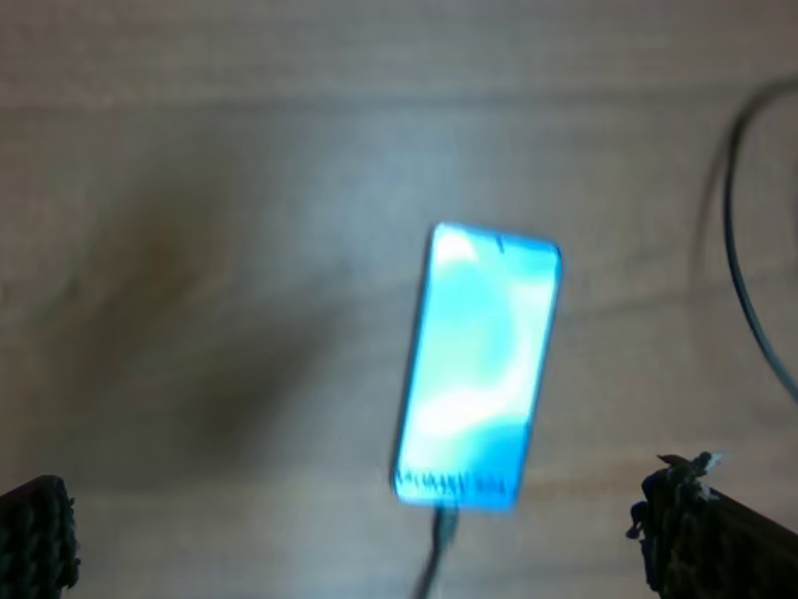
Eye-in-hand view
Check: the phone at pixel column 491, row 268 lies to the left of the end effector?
nope
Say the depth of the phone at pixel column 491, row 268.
308 mm
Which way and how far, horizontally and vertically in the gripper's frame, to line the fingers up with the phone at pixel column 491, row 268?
right: 82 mm and down: 43 mm
